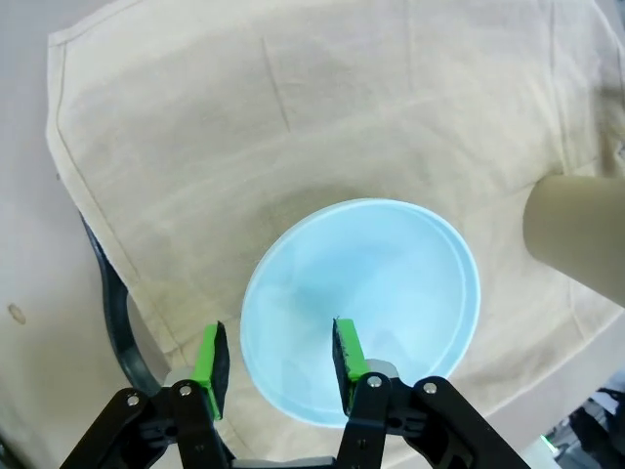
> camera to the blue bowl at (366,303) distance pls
175 mm
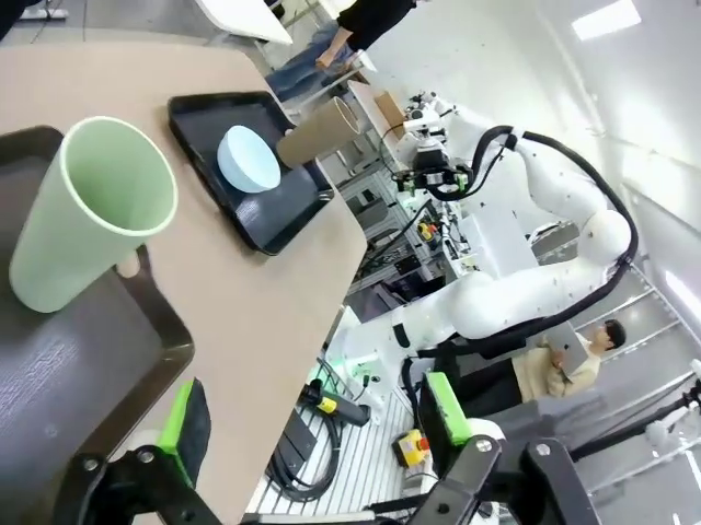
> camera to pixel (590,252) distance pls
732 mm
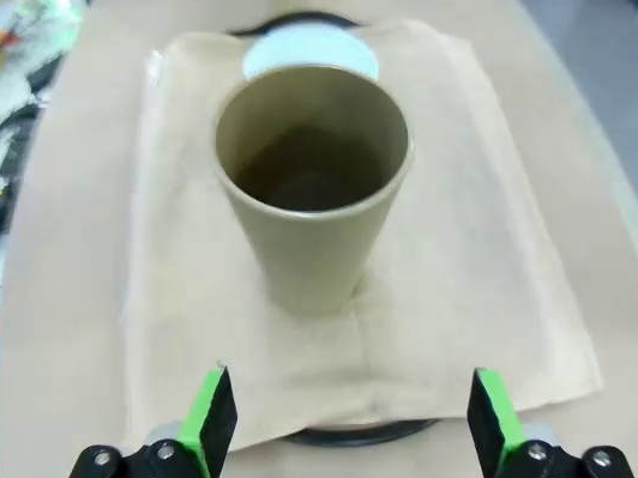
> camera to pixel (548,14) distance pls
2027 mm
